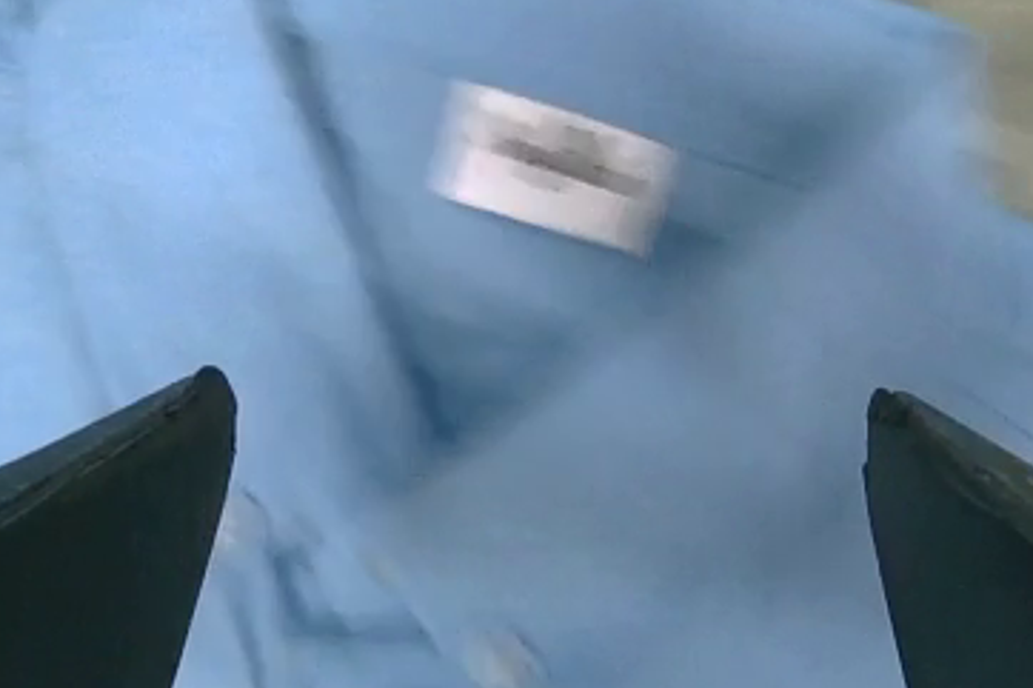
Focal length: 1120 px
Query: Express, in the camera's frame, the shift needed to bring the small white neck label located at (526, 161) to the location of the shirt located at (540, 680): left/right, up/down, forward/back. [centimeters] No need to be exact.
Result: 0 to the right, 10 down, 0 forward
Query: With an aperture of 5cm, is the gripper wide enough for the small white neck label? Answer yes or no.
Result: yes
